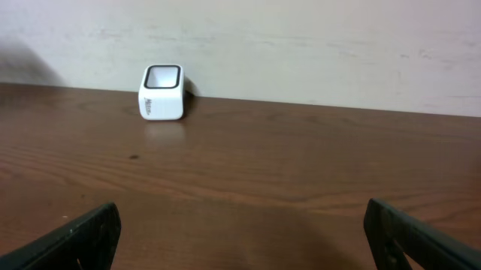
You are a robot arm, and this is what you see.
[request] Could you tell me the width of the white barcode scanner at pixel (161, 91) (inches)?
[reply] ~3.4 in
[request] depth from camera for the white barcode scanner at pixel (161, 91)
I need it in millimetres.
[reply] ~480 mm
